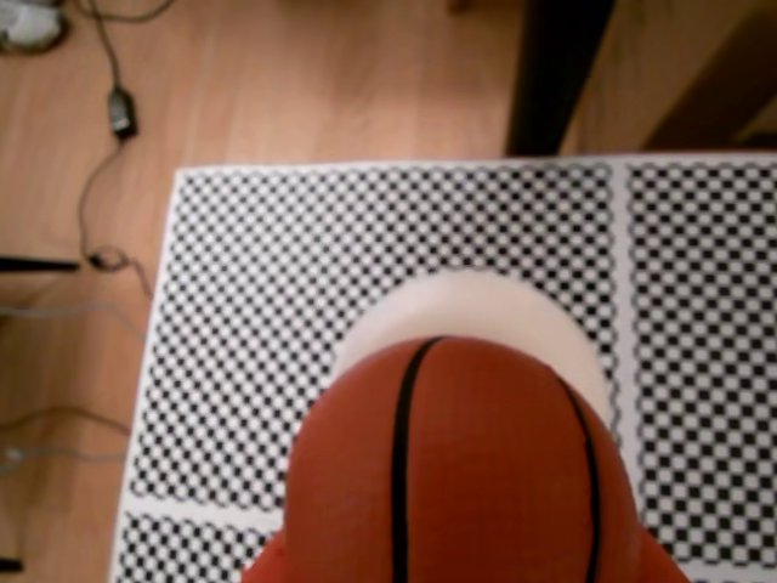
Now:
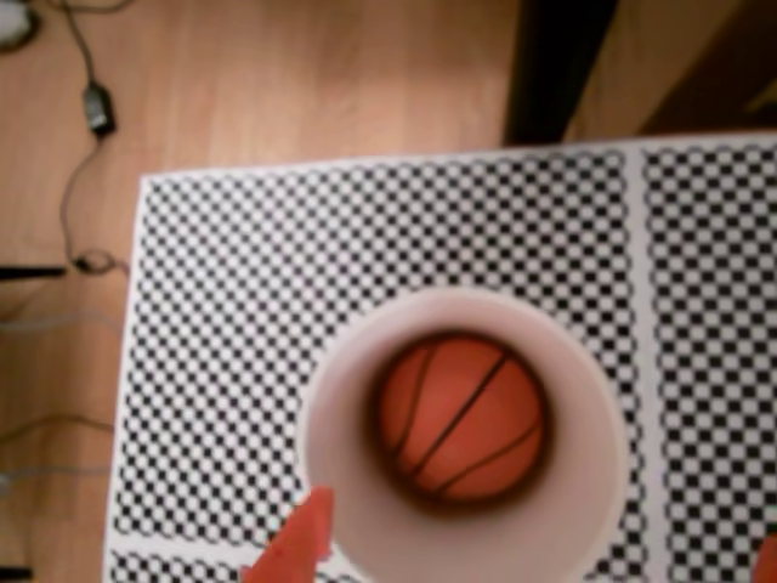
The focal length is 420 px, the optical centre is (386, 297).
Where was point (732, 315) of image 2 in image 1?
[704, 313]
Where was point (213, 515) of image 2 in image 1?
[224, 480]
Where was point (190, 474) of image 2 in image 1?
[204, 442]
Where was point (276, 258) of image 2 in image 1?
[295, 247]
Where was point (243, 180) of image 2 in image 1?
[269, 176]
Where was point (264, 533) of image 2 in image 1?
[271, 498]
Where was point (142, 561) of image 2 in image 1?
[154, 523]
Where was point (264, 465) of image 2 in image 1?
[274, 438]
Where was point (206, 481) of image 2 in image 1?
[220, 449]
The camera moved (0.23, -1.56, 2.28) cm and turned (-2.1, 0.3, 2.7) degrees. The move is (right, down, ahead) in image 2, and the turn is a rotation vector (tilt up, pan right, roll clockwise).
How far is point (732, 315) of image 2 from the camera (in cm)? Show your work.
Match in image 1: (704, 313)
Lens distortion: small
Corrected for the turn = (704, 313) rotated by (2.1, -0.3, -2.7) degrees = (701, 283)
Disparity in y = 283 - 315 = -32 px
Pixels from centre = 283 - 297 = -14 px
Depth = (focal length × move down - pixels from centre × move ahead) / disparity = (420 × (-1.56) - (-14) × 2.28) / (-32) = (-655.2 - (-31.92)) / (-32) = -623.28 / (-32) = 19.5 cm
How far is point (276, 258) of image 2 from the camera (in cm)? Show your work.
Match in image 1: (295, 247)
Lens distortion: small
Corrected for the turn = (295, 247) rotated by (2.1, -0.3, -2.7) degrees = (290, 236)
Disparity in y = 236 - 258 = -22 px
Pixels from centre = 236 - 297 = -61 px
Depth = (focal length × move down - pixels from centre × move ahead) / disparity = (420 × (-1.56) - (-61) × 2.28) / (-22) = (-655.2 - (-139.08)) / (-22) = -516.12 / (-22) = 23.5 cm
